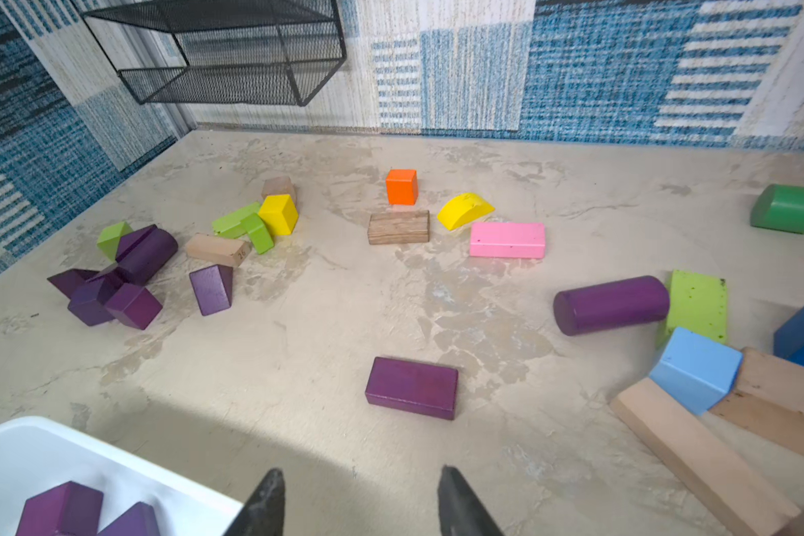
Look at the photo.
Would the purple brick @ [61, 513] need a longer hook than the purple bar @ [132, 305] to pull it in to the camera?
a) no
b) yes
a
Tearing strips off a print of this image starting at its bottom, which of the purple brick @ [61, 513] or the purple cylinder @ [610, 305] is torn away first?
a) the purple cylinder
b) the purple brick
b
If the purple bar were knocked directly away from the purple cylinder @ [610, 305], would it slide toward the right or left edge of the picture?
a) right
b) left
b
If a laser dot intended for the purple bar fell on the purple cylinder @ [610, 305], would the dot be off to the left or right of where it should be?
a) left
b) right
b
If this picture were rotated 90 degrees counterclockwise, which of the purple bar or the purple brick @ [61, 513] would be further left?
a) the purple brick
b) the purple bar
b
